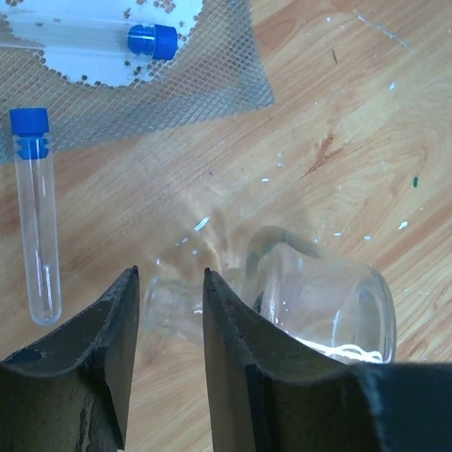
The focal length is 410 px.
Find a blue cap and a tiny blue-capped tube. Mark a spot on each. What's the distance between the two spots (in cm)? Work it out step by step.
Blue cap: pixel (152, 40), depth ≈ 15.7 cm
Tiny blue-capped tube: pixel (33, 157), depth ≈ 14.5 cm
Gap across the image ≈ 6.3 cm
Depth gap = 15.7 - 14.5 = 1.2 cm
Straight-line distance = sqrt(gap across the image^2 + depth gap^2) = sqrt(6.3^2 + 1.2^2) = 6.4 cm
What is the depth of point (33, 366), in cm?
6.6
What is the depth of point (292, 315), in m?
0.216
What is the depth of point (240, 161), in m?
0.190
